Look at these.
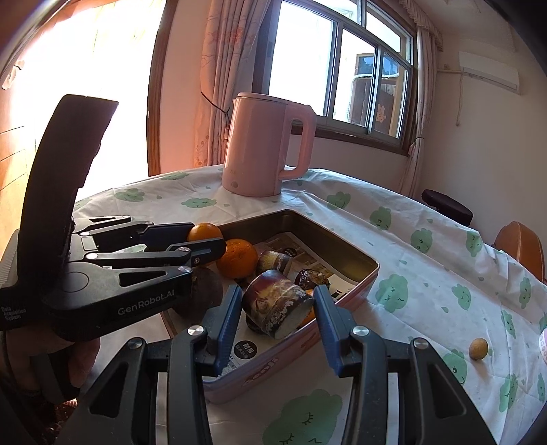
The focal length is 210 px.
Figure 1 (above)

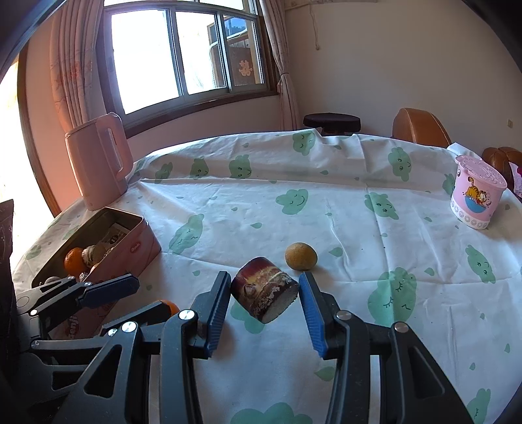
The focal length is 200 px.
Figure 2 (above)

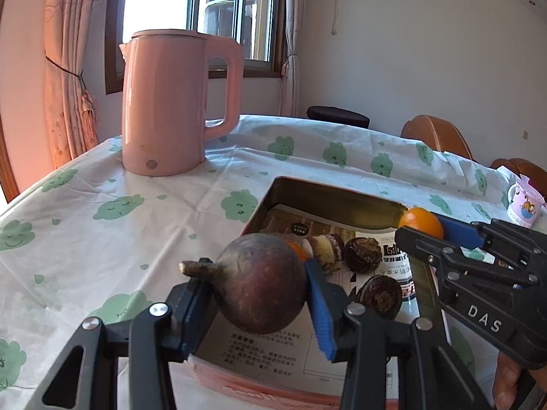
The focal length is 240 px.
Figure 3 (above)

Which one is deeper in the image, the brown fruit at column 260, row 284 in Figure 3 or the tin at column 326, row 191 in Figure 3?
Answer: Of the tin at column 326, row 191 in Figure 3 and the brown fruit at column 260, row 284 in Figure 3, the more remote from the camera is the tin.
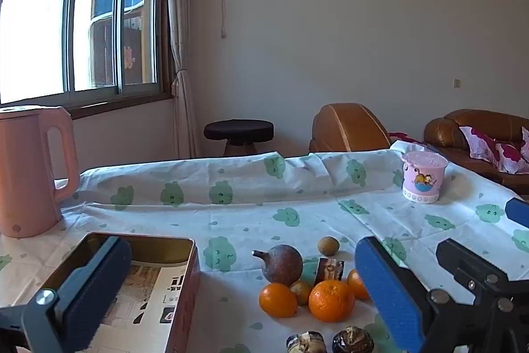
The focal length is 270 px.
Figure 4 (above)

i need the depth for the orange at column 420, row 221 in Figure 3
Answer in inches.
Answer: From the lens, the orange at column 420, row 221 in Figure 3 is about 5.5 inches away.
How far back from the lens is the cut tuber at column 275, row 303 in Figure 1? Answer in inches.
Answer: Relative to the camera, the cut tuber at column 275, row 303 in Figure 1 sits at a depth of 4.1 inches.
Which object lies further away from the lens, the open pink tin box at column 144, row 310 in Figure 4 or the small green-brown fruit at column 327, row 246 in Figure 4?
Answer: Depth comparison of the open pink tin box at column 144, row 310 in Figure 4 and the small green-brown fruit at column 327, row 246 in Figure 4: the farther is the small green-brown fruit.
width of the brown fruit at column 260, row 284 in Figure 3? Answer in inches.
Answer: The brown fruit at column 260, row 284 in Figure 3 is roughly 1.7 inches across.
